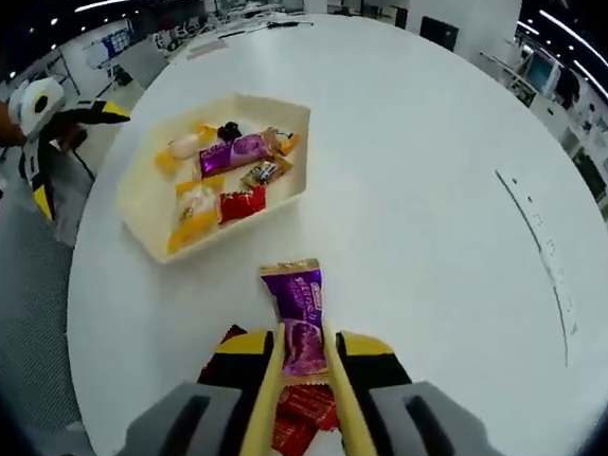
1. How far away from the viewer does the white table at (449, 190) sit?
It's about 0.19 m away.
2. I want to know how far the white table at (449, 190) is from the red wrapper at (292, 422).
My estimate is 0.24 m.
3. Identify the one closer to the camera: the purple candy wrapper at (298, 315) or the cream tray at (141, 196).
The purple candy wrapper, by the look of it.
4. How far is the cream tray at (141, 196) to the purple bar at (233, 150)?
approx 0.12 m
